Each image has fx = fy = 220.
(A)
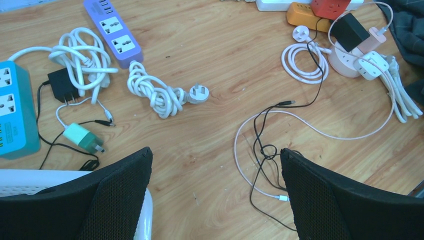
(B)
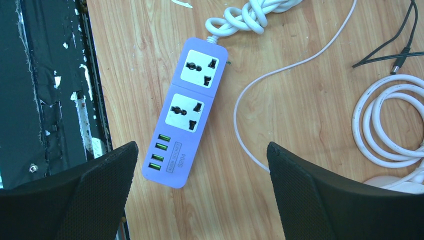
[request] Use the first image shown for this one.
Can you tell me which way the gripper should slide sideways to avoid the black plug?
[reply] Right.
